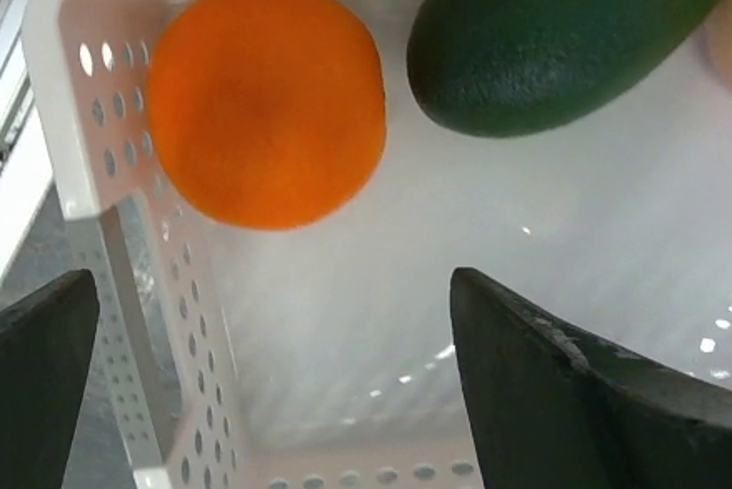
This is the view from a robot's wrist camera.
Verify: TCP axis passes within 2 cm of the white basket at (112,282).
No.
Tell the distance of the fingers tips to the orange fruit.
~5.9 cm.
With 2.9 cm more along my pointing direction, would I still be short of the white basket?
No.
